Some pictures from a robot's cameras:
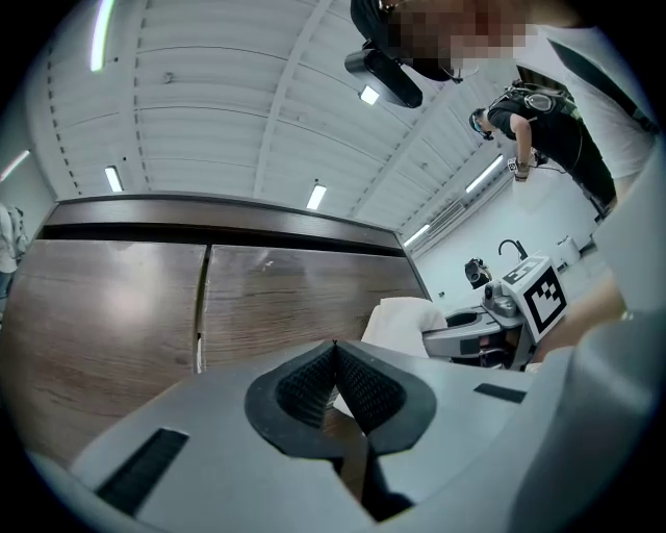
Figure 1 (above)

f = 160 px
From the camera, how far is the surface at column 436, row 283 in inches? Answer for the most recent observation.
Estimated at 178.4 in.
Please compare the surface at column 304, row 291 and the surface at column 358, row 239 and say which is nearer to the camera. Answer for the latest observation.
Pretty sure it's the surface at column 304, row 291.
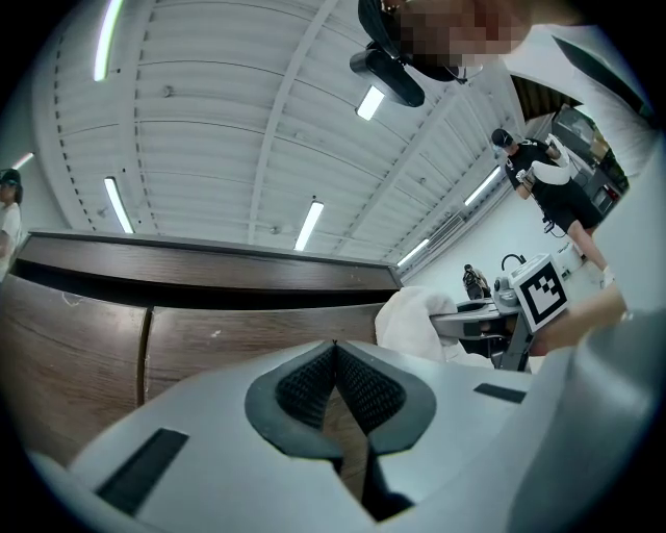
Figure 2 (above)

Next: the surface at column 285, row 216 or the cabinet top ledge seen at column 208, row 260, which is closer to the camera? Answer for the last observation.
The cabinet top ledge seen at column 208, row 260, it seems.
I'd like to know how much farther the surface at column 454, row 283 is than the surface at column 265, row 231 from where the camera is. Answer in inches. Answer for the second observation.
Close to 45.3 in.
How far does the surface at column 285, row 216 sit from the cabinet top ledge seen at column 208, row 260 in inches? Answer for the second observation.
That's roughly 108.0 in.
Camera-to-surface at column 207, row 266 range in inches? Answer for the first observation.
About 6.2 in.
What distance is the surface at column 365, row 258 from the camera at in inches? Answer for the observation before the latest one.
That's 11.1 in.
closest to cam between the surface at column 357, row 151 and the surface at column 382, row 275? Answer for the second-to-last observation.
The surface at column 382, row 275, by the look of it.
